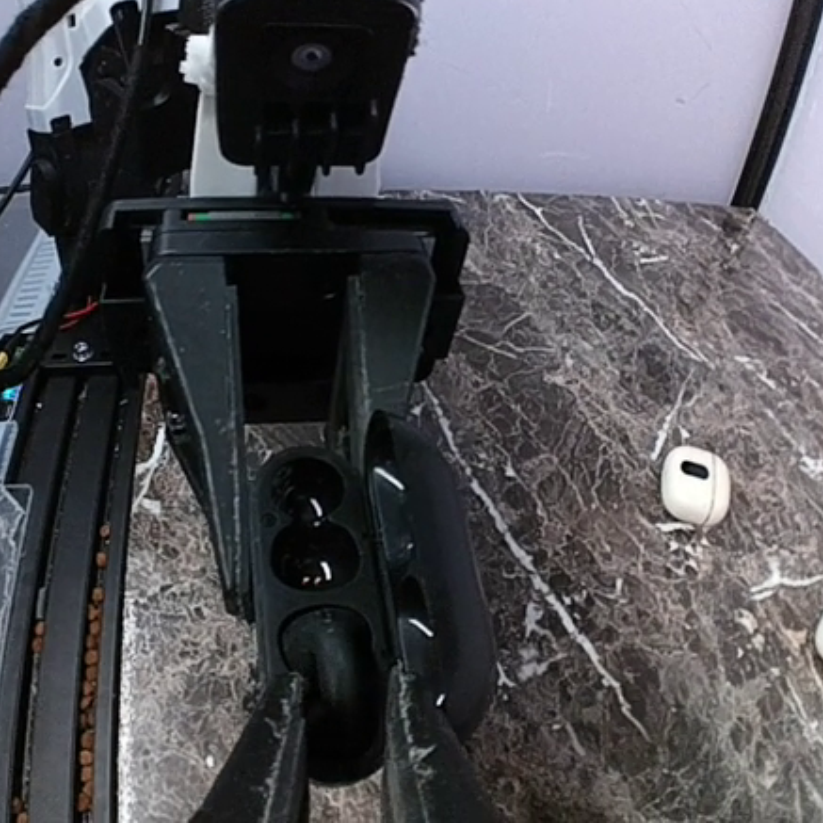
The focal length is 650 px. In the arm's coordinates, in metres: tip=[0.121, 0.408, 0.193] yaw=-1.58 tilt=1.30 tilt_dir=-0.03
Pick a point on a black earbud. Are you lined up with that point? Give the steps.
Black earbud: pixel (338, 656)
Going straight down, the gripper lands at: (345, 701)
Gap right in the image ≈ -0.001 m
Gap up in the image ≈ 0.008 m
Image right, in the arm's axes = (cos(yaw), sin(yaw)) = (cos(-1.58), sin(-1.58)) = (-0.009, -1.000)
Image up, in the arm's axes = (-sin(yaw), cos(yaw)) = (1.000, -0.009)
Move = gap right × image right + gap up × image up = -0.001 × (-0.009, -1.000) + 0.008 × (1.000, -0.009) = (0.008, 0.001) m
Target = tip + move = (0.121, 0.408) + (0.008, 0.001) = (0.129, 0.409) m
Distance to move = √(0.008² + 0.001²) = 0.008 m
Lined up (within 0.02 m)? 0.008 < 0.02, so yes
